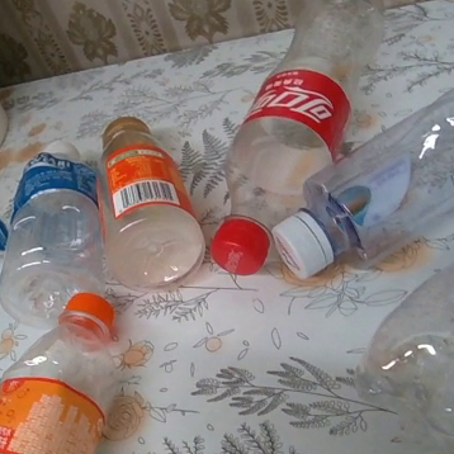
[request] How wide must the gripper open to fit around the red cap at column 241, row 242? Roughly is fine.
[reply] 3 cm
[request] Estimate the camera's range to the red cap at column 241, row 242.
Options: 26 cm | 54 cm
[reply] 26 cm
